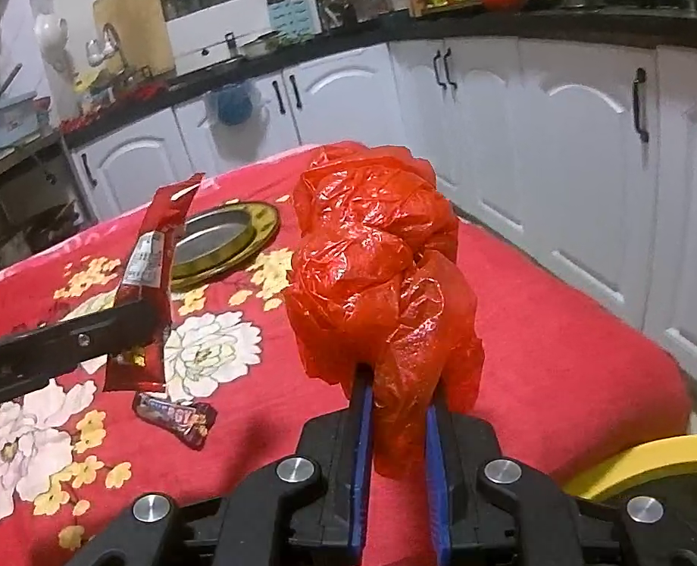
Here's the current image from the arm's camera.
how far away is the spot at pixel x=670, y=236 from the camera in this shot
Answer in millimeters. 652
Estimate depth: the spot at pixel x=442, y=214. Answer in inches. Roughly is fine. 6
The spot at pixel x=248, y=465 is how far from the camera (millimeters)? 254
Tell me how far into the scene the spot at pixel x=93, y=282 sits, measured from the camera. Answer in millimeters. 520
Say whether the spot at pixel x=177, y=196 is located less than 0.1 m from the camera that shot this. no
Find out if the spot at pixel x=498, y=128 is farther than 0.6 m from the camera yes
